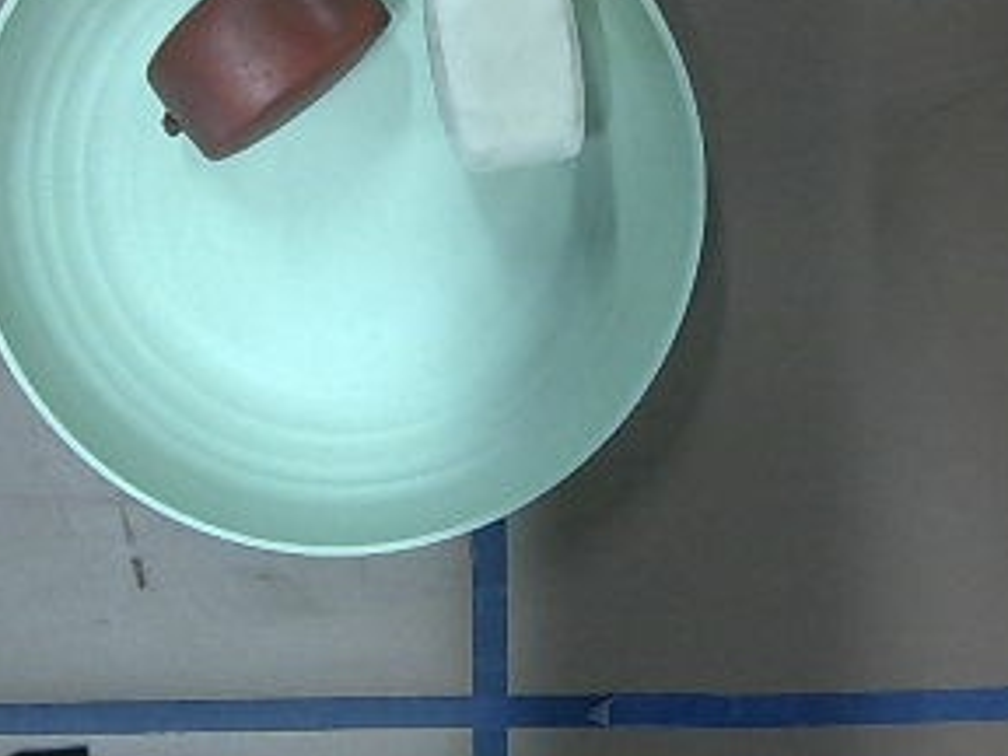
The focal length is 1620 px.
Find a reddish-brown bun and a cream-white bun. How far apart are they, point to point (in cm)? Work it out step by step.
Reddish-brown bun: at (271, 47), depth ≈ 41.0 cm
Cream-white bun: at (505, 36), depth ≈ 40.6 cm
Gap in the image plane ≈ 5.9 cm
Depth gap = 41.0 − 40.6 = 0.4 cm
Total distance = √(gap in the image plane² + depth gap²) = √(5.9² + 0.4²) = 5.9 cm
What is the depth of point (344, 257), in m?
0.455
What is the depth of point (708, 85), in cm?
45.2
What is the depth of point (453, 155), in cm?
45.1
